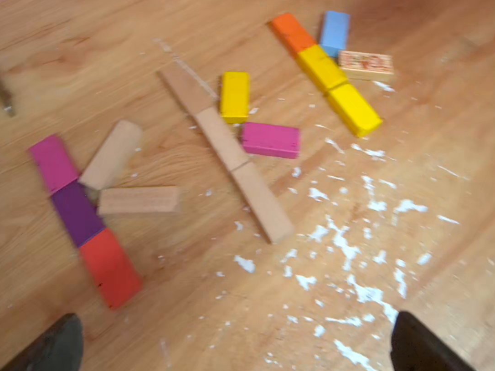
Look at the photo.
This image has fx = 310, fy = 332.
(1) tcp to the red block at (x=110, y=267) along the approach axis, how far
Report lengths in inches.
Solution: 5.3
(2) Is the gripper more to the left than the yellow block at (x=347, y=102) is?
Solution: Yes.
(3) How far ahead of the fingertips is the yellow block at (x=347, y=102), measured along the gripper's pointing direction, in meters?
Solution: 0.270
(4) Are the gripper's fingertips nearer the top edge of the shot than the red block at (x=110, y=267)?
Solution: No.
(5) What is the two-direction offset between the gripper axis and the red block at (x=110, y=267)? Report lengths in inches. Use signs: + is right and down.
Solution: [-4.3, 4.5]
